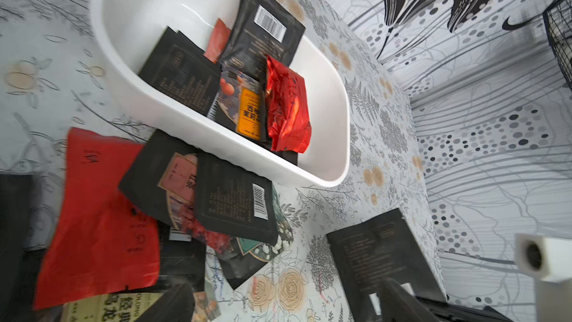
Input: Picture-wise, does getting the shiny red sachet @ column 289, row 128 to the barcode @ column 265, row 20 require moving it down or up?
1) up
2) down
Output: 1)
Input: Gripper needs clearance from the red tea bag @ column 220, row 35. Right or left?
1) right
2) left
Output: 1)
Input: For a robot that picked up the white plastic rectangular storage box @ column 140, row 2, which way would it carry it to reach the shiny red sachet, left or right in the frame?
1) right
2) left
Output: 1)
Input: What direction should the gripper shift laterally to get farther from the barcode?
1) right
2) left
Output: 1)
